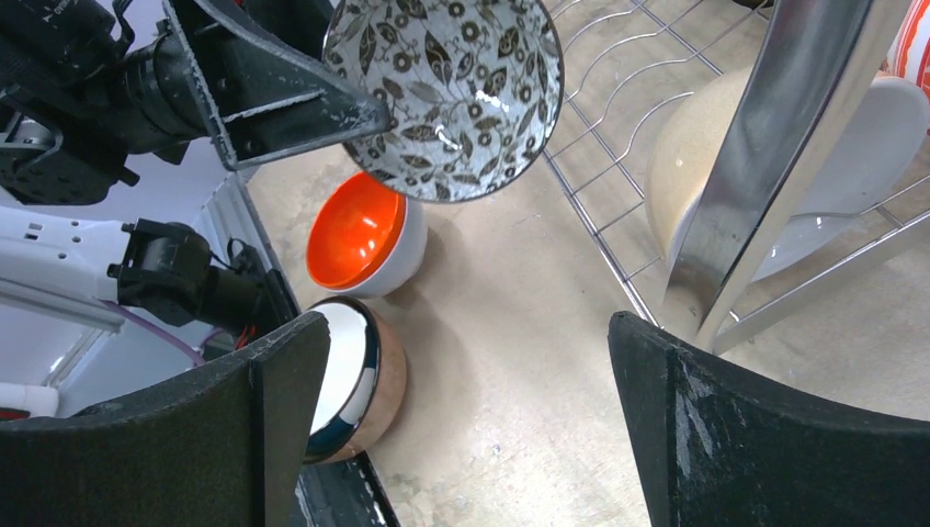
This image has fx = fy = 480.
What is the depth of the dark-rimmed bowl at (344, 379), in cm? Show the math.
True size ~ 11.3 cm
Edge pixels: (354, 456), (358, 301)
Size in the image = sqrt((358 - 354)**2 + (456 - 301)**2) = 155 px
Depth = focal length * true size / size in the image = 480 * 11.3 / 155 = 35.0 cm
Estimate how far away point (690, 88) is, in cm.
36.0
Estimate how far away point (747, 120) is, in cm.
10.2
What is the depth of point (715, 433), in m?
0.085
